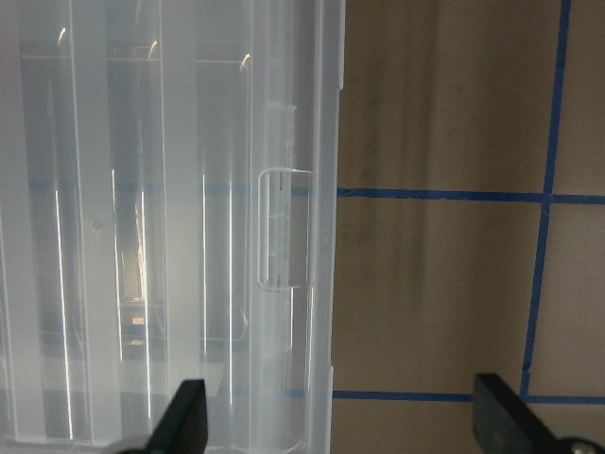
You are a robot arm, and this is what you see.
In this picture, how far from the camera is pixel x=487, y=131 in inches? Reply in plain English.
About 18.5 inches from the camera.

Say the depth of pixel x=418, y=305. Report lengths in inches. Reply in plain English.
Looks like 19.7 inches.

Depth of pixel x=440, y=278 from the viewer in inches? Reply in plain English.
19.5 inches.

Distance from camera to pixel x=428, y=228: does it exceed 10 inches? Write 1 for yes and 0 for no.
1

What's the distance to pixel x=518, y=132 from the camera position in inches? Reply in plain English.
Somewhere near 18.5 inches.

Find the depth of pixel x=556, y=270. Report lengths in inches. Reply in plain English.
Around 19.4 inches.

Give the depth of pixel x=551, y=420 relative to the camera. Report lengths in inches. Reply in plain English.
Maybe 20.5 inches.

